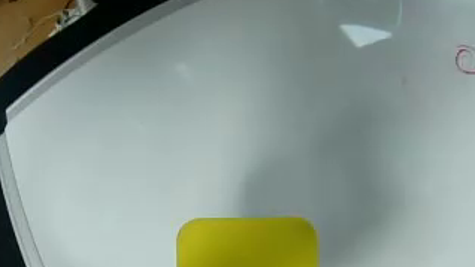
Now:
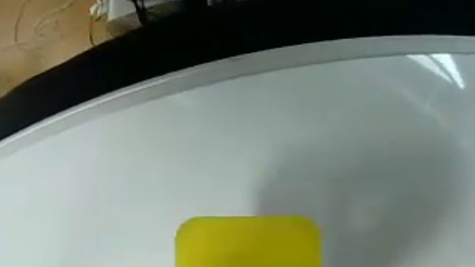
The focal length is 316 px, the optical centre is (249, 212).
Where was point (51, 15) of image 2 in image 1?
[9, 55]
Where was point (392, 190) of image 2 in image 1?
[444, 7]
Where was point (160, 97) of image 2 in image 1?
out of view
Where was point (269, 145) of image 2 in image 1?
out of view
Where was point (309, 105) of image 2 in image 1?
out of view
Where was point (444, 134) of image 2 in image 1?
out of view
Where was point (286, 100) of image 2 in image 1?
out of view
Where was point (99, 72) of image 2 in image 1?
out of view
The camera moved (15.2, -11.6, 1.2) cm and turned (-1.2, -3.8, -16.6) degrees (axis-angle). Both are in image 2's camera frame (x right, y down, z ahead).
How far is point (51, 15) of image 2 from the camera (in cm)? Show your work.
Same point in image 1: (9, 55)
Lens distortion: too large to triangulate
Estimated depth ≈ 112.1 cm
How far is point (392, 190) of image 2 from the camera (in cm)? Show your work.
Same point in image 1: (444, 7)
Lens distortion: too large to triangulate
Estimated depth ≈ 16.8 cm
